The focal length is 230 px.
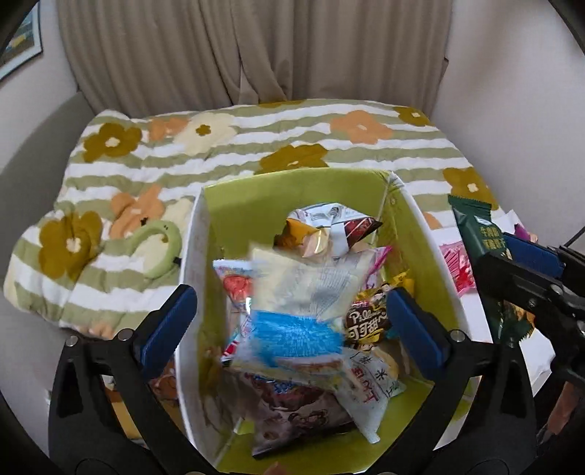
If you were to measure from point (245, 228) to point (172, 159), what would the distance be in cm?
70.1

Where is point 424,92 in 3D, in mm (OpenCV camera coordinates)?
(861, -889, 1082)

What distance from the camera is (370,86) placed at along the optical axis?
1126 millimetres

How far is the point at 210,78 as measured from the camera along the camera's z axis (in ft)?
3.065

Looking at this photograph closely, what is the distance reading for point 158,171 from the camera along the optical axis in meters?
0.757

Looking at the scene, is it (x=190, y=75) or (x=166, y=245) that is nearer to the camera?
(x=166, y=245)

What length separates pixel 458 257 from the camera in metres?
0.289

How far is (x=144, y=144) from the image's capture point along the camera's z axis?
81.3 cm

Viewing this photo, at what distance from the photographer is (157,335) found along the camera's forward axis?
68 mm

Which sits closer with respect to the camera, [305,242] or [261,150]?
[305,242]

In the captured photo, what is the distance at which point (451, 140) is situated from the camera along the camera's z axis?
1054 millimetres

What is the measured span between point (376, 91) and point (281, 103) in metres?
0.633

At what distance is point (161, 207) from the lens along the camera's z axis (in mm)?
658

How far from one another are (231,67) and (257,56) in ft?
0.510

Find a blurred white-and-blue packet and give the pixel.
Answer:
[296, 311]

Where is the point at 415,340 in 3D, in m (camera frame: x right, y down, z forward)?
(0.053, 0.049, 0.077)

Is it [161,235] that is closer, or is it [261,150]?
[161,235]

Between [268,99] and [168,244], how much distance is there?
925mm

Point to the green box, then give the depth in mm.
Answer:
(293, 186), 300 mm
